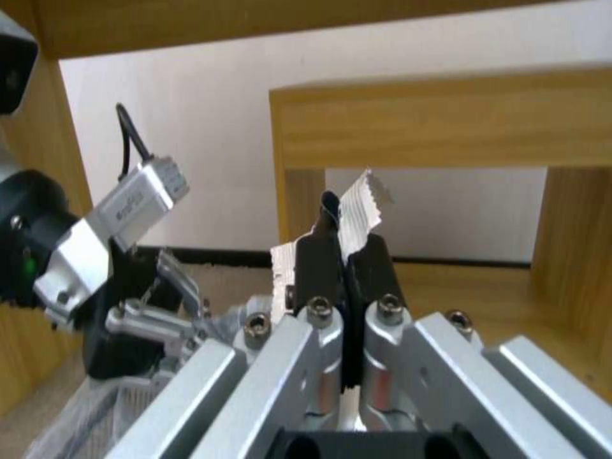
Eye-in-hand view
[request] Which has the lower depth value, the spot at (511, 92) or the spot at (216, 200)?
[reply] spot at (511, 92)
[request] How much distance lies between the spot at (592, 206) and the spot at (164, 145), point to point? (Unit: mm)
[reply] 1101
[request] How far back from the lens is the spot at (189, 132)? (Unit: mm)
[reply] 976
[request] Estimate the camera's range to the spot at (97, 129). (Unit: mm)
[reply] 1044
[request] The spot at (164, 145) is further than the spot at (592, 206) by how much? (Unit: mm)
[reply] 460
